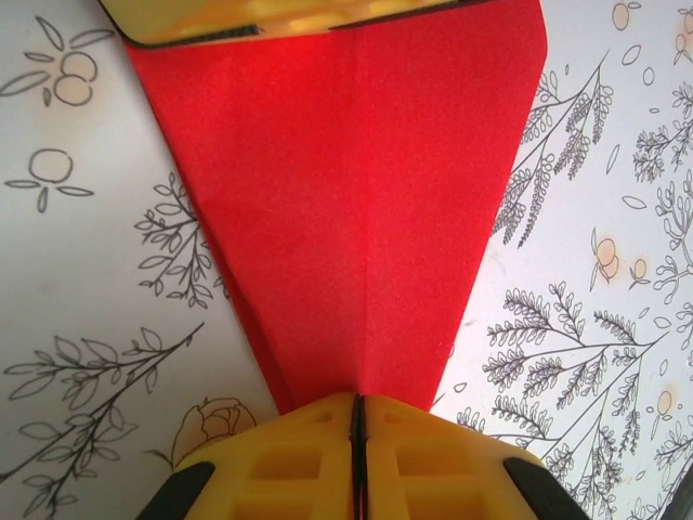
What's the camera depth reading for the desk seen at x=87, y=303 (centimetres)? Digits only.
7.1
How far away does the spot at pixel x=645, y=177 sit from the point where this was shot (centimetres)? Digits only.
14.2
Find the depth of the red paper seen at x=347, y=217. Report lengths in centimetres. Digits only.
9.1
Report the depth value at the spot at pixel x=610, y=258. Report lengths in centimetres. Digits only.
13.6
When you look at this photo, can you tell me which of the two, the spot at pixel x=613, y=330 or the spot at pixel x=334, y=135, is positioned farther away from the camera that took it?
spot at pixel x=613, y=330
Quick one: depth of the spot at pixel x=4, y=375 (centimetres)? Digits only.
6.6
